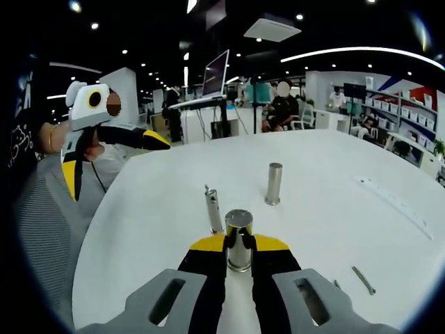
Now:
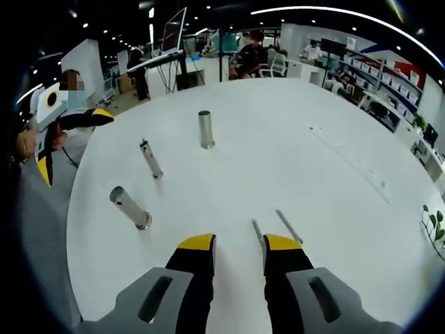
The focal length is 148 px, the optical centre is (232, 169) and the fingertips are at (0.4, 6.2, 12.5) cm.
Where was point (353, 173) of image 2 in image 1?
[402, 218]
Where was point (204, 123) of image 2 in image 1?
[275, 177]
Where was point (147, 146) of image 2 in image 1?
[215, 196]
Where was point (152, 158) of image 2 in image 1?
[217, 212]
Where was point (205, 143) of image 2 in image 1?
[270, 199]
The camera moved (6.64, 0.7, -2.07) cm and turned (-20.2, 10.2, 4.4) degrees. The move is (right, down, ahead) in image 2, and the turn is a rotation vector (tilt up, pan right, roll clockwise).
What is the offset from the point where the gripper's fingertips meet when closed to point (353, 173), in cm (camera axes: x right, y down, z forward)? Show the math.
Match in image 1: (402, 218)
Lens distortion: too large to triangulate
Estimated depth ≈ 21.3 cm
Right of the camera ≈ 23.4 cm
Down from the camera ≈ 0.8 cm
From the fingertips = (right, down, depth) - fingertips = (23.4, 0.8, 21.3) - (0.4, 6.2, 12.5) = (23.0, -5.4, 8.8) cm
Between the fingers? no
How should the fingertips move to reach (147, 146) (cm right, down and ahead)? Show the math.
Match in image 1: (215, 196)
Lens distortion: too large to triangulate
Estimated depth ≈ 16.8 cm
Right of the camera ≈ -11.1 cm
Down from the camera ≈ -3.0 cm
From the fingertips = (right, down, depth) - fingertips = (-11.1, -3.0, 16.8) - (0.4, 6.2, 12.5) = (-11.5, -9.2, 4.3) cm
Between the fingers? no
